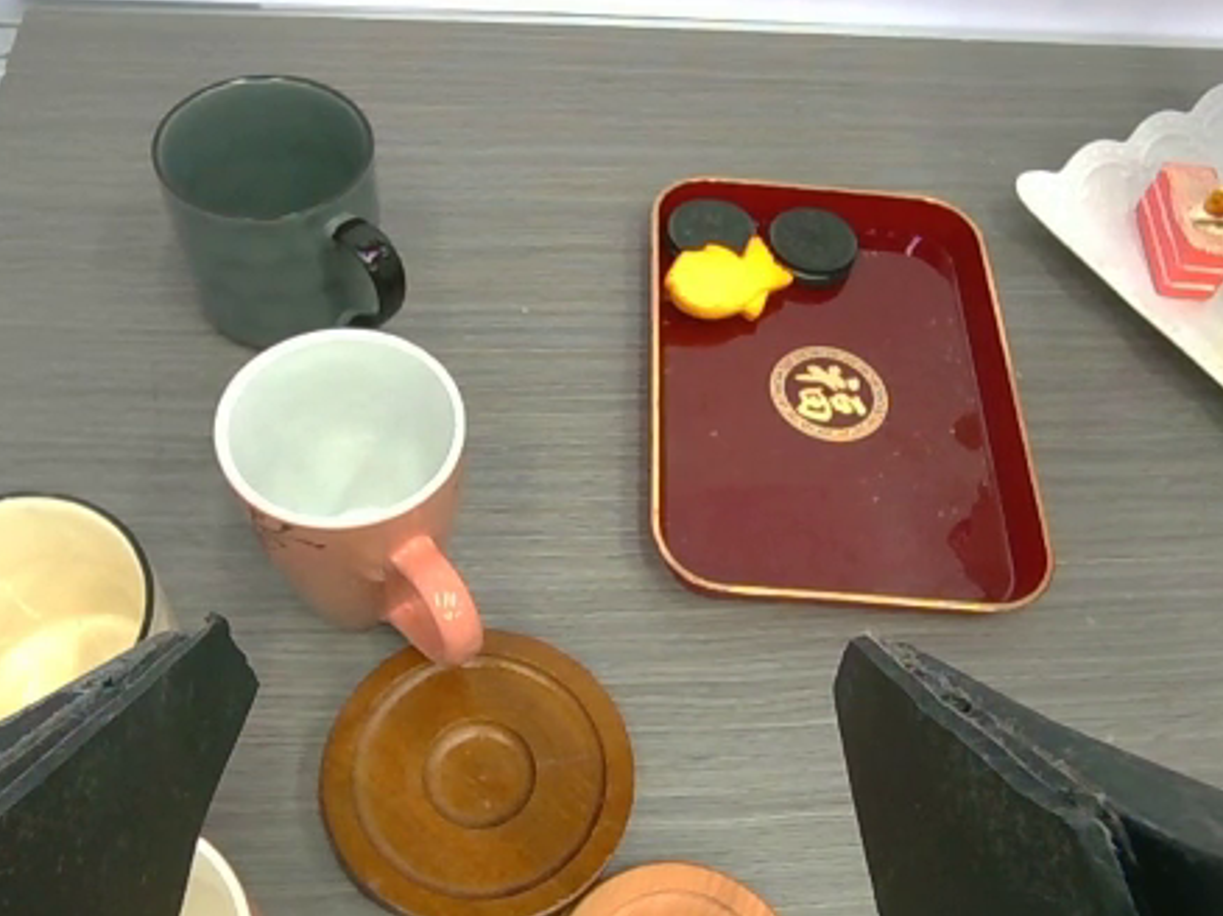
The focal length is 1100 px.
### If the image is turned a quarter turn counterclockwise, does the pink mug at (339, 434) end up lower or higher than the cream mug at (15, 593)?
A: lower
B: higher
B

### For a person standing opposite the camera and facing it, which side of the dark green mug at (263, 160) is the cream mug at (15, 593) on from their point of view, left or right?
A: right
B: left
A

### For a person standing where the camera is and facing the same way, which hand, right or left, is nearer to the dark green mug at (263, 160)?
A: left
B: right
A

